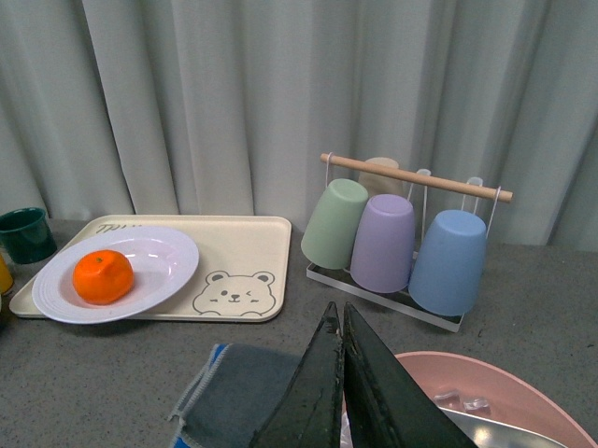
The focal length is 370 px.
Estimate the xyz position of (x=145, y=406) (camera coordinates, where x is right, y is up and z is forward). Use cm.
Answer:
(-16.0, -18.5, 38.3)

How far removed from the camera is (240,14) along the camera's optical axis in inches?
20.78

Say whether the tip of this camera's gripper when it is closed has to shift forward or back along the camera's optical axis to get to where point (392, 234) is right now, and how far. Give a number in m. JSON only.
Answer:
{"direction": "forward", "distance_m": 0.323}

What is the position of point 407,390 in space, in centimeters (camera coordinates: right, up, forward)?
(2.0, -3.0, 6.9)

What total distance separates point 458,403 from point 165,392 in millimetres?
292

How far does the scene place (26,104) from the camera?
625mm

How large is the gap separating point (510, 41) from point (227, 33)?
39.3 centimetres

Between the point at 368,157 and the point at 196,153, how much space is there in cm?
29.1

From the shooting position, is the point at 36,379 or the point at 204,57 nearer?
the point at 36,379

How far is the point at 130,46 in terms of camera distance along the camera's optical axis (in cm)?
53.4

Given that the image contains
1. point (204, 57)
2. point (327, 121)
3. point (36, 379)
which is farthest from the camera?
point (327, 121)

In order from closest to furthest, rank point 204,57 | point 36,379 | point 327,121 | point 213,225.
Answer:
point 36,379 → point 204,57 → point 327,121 → point 213,225

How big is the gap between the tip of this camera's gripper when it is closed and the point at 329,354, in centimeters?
2.2

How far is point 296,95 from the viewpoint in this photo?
1.866 ft

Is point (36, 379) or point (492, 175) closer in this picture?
point (36, 379)

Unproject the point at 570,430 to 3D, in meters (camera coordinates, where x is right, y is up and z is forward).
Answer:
(0.193, -0.144, 0.262)

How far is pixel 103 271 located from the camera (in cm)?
48.6

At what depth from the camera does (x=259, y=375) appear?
0.395 m

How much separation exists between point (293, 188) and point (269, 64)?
20.4cm

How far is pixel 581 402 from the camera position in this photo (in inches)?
15.22

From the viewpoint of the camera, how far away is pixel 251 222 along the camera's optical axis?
0.706 m

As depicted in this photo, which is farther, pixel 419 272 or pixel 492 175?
pixel 492 175

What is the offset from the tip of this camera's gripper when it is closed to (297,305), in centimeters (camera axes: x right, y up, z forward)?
(-1.0, -8.5, 41.7)

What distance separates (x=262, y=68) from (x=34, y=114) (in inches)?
15.94

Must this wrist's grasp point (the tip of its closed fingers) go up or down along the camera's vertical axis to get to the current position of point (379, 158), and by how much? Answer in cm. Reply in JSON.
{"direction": "up", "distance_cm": 13.2}

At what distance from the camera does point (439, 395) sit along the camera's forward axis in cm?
32.0

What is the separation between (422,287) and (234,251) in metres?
0.323
